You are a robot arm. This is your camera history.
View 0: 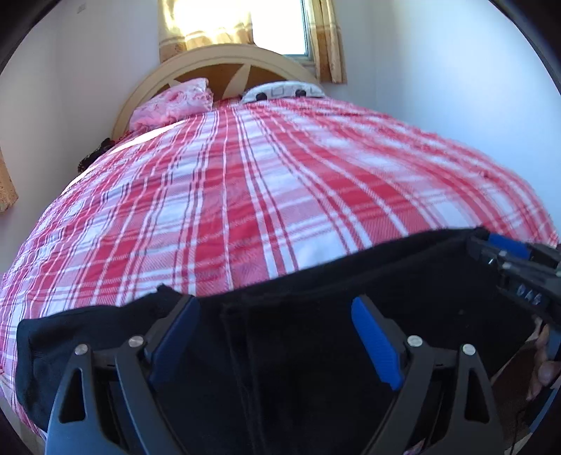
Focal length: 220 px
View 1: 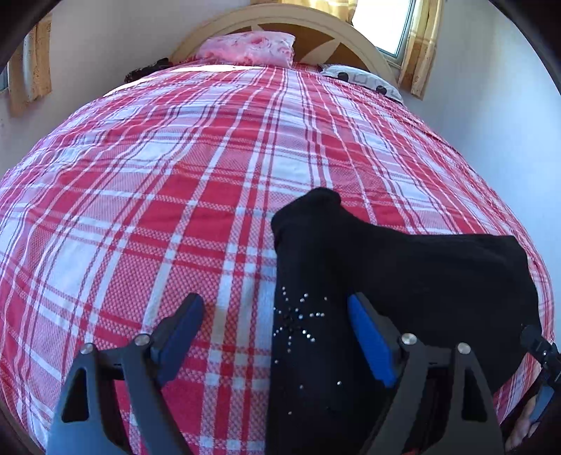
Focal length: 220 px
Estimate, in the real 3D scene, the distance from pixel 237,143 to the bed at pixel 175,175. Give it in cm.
about 9.4 cm

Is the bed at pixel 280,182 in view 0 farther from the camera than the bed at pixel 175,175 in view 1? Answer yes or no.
yes

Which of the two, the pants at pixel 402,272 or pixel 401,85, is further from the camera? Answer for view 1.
pixel 401,85

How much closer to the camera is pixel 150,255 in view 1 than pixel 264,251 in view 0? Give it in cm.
6.5 cm

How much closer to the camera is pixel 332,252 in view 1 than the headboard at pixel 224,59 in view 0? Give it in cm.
108.5 cm

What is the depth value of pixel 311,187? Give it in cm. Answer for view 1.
about 21.1 cm

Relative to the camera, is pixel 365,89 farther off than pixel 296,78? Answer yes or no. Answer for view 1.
yes

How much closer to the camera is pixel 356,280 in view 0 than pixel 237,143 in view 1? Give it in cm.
10.2 cm

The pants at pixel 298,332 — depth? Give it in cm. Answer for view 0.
about 12.2 cm

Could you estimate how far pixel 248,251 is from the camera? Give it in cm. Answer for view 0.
about 19.9 cm

